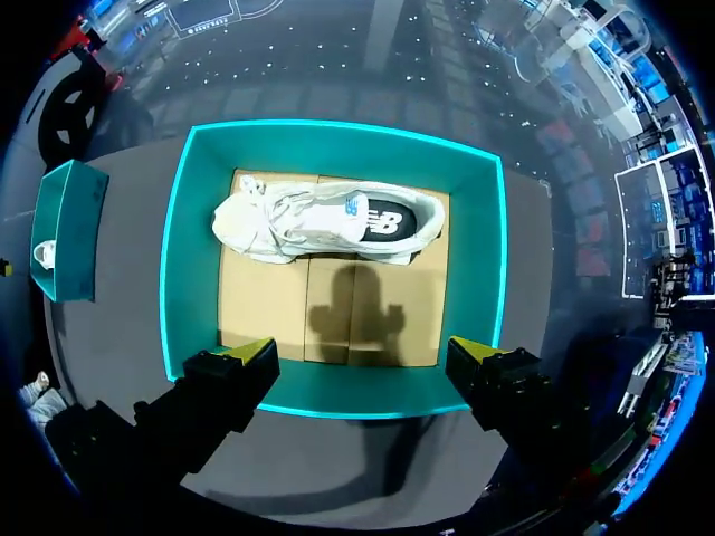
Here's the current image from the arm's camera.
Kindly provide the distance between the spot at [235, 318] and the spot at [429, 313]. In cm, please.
29.8 cm.
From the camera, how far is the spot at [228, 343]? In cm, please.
31.0 cm.
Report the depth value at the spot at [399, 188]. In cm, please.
25.9 cm.
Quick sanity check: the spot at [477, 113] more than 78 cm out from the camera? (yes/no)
No.
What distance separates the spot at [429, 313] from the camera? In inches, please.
13.7 in.
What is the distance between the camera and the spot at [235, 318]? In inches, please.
12.3 in.
